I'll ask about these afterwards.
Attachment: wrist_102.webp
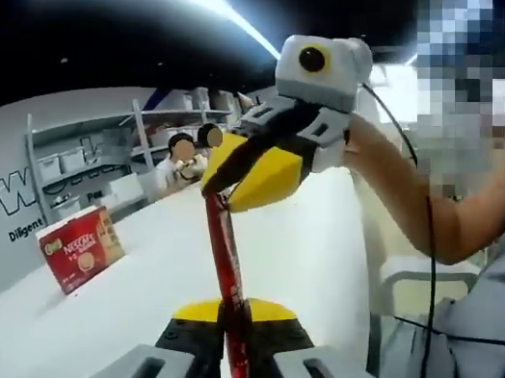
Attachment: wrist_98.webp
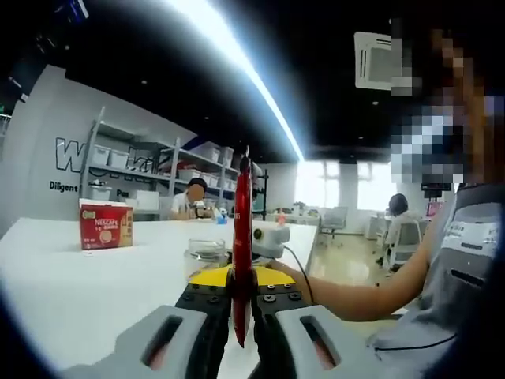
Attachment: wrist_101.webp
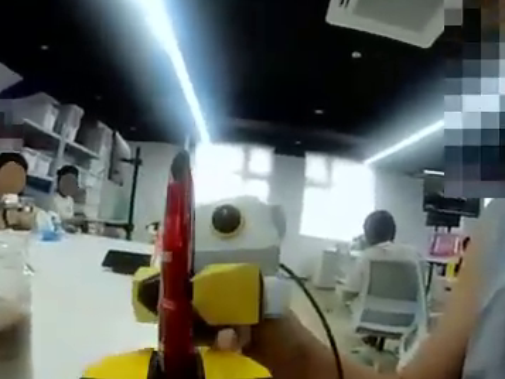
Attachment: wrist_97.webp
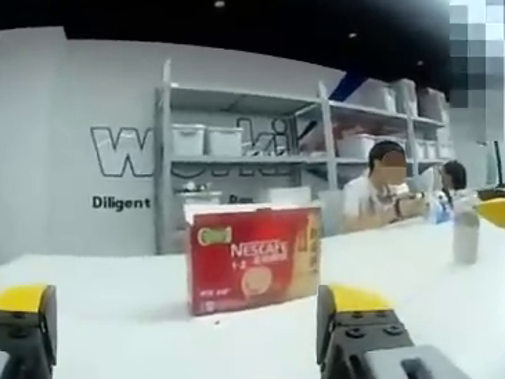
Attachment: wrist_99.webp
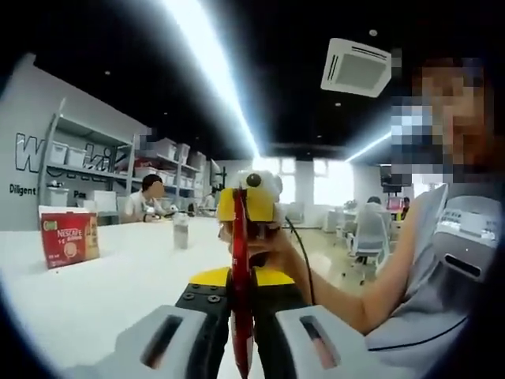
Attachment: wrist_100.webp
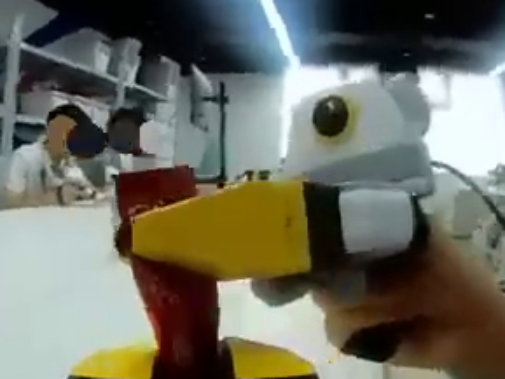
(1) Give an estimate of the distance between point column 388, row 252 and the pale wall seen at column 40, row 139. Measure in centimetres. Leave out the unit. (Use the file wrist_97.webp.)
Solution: 245.1
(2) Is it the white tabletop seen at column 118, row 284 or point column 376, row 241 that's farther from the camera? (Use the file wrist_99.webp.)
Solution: point column 376, row 241
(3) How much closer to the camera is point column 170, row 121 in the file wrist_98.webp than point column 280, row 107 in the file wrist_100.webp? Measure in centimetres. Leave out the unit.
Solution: 193.5
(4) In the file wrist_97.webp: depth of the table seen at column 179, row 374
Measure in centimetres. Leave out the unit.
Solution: 26.0
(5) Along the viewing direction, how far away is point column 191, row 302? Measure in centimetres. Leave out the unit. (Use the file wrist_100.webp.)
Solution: 9.2
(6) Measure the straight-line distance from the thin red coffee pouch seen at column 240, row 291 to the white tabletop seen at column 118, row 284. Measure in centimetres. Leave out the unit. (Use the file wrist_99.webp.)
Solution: 42.9
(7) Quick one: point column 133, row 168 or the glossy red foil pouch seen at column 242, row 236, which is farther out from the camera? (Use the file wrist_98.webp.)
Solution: point column 133, row 168
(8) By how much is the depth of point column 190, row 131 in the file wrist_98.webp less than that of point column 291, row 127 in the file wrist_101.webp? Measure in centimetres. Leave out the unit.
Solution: 101.9
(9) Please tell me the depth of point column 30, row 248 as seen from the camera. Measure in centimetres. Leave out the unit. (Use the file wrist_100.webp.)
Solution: 68.6
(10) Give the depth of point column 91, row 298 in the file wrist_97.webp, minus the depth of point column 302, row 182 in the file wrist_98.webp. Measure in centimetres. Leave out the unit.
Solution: -453.8
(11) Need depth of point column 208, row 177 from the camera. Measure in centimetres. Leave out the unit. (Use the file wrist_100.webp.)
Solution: 235.0
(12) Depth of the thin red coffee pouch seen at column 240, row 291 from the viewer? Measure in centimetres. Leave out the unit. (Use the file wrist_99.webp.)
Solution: 8.9
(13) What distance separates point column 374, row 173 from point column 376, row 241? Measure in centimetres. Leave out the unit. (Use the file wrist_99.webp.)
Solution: 437.9
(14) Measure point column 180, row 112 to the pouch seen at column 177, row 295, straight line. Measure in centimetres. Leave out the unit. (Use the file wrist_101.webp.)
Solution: 467.6
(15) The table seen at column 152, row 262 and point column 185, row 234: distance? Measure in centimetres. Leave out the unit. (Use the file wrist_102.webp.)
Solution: 15.5
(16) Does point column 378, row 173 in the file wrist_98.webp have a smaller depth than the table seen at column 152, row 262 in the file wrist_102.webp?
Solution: No
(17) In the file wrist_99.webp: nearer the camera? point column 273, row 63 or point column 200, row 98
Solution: point column 273, row 63
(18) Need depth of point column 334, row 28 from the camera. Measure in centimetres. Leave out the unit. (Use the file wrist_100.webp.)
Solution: 418.8
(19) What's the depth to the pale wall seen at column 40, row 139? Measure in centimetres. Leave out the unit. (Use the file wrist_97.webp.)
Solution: 189.1
